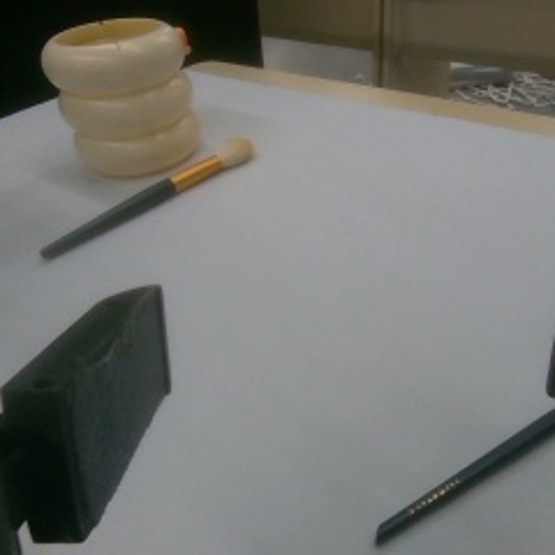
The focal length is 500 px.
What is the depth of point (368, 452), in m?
0.204
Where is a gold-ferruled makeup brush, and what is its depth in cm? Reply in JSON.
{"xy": [234, 153], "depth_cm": 39.8}
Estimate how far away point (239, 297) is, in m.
0.282
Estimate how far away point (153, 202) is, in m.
0.363
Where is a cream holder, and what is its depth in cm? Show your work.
Position in the image: (112, 61)
Opposite edges: (60, 107), (191, 87)
Apparent size = √((191 − 60)² + (107 − 87)²) = 133 px
True size ≈ 9.7 cm
Distance from the camera = focal length × true size ÷ apparent size = 500 × 9.7 ÷ 133 = 36.5 cm
